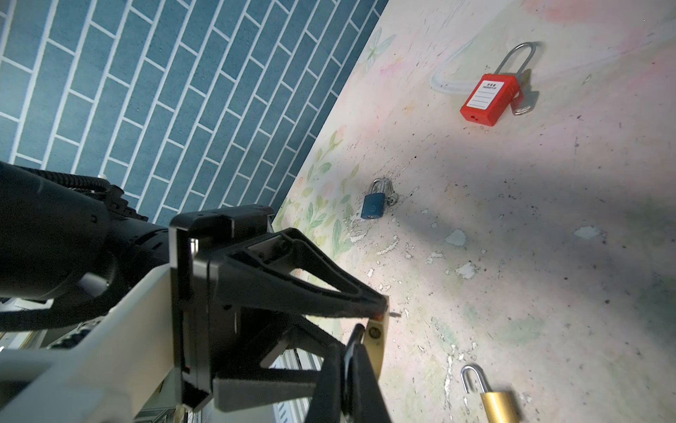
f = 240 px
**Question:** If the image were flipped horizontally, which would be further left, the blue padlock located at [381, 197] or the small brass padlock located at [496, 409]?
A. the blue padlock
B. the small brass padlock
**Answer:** B.

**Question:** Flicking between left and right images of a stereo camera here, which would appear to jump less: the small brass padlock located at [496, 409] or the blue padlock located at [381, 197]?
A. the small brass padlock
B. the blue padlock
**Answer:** B.

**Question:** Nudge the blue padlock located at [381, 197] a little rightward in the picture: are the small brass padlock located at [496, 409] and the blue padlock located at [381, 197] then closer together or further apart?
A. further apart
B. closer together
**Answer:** B.

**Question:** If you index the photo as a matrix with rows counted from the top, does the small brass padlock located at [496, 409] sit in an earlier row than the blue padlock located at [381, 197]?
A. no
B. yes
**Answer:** A.

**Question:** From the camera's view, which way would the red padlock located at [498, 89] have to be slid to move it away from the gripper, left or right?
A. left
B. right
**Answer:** B.

